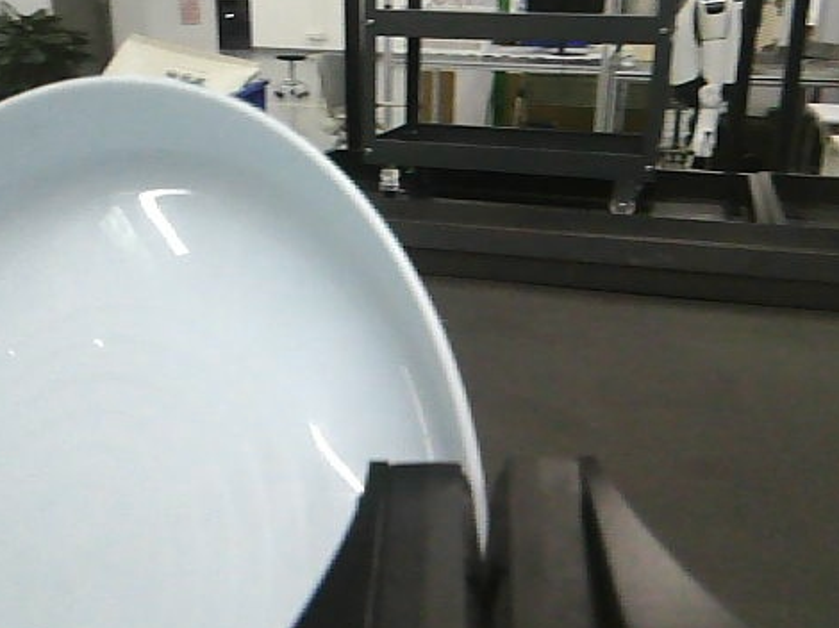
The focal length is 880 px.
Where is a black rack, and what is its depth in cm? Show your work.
Position in the image: (622, 157)
Edges: (347, 46), (670, 46)
Apparent span = 670 − 347 = 323 px
Actual span ≈ 68.4 cm
Depth = focal length × actual span ÷ apparent span = 880 × 68.4 ÷ 323 = 186.4 cm
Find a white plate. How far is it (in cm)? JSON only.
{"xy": [174, 336], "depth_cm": 18.5}
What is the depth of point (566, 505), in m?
0.100
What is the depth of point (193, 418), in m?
0.180
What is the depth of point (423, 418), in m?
0.162
